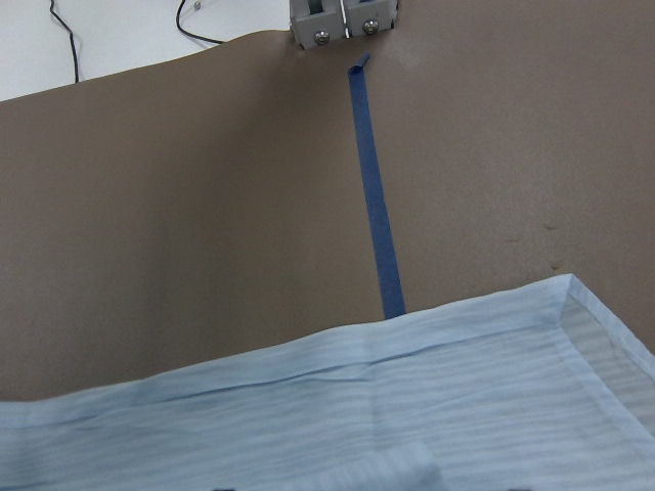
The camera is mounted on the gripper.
(1) Tell me how far into the scene the surface at <186, 435> sits, measured from the camera.
A: 20.8 centimeters B: 11.8 centimeters
Solution: A
(2) Please tell me the depth of the surface at <13, 320> as seen from the camera.
A: 6.4 centimeters B: 25.9 centimeters C: 12.9 centimeters
Solution: B
(3) What's the camera's distance to the surface at <169, 283>?
A: 25.2 centimeters B: 12.9 centimeters
Solution: A
(4) i need the depth for the surface at <94, 422>
A: 21.8 centimeters B: 39.3 centimeters
Solution: A
